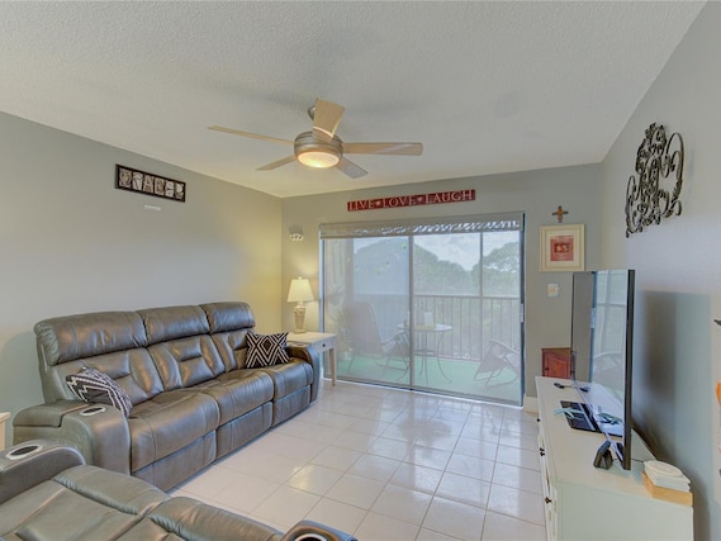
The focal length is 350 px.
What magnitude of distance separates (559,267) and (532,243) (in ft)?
1.16

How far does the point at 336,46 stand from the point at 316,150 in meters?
0.65

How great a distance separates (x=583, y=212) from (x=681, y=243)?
215 centimetres

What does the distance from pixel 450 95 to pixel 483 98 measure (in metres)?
0.21

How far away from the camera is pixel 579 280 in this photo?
7.89 feet

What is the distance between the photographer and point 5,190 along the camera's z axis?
2.41 metres

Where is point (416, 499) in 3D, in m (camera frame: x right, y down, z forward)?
(0.35, 1.45, 2.19)

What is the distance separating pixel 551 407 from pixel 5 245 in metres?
3.82

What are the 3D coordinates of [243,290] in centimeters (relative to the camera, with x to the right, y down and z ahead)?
(-148, 26, 440)

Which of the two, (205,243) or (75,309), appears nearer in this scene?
(75,309)

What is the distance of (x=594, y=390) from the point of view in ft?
6.57

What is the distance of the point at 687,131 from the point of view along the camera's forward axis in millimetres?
1473

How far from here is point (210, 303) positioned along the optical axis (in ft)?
12.3

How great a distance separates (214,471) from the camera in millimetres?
2490

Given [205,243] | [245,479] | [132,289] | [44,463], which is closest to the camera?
[44,463]

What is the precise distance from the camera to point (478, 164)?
3.47 m

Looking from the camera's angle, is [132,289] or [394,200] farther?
[394,200]

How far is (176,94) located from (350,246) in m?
2.82

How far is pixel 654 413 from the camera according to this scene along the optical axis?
5.98ft

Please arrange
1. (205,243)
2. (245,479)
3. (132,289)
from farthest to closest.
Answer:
(205,243)
(132,289)
(245,479)

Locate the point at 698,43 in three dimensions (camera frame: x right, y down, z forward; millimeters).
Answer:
(1373, -921, 1403)

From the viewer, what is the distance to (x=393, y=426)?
3.24 m

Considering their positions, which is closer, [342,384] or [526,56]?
[526,56]
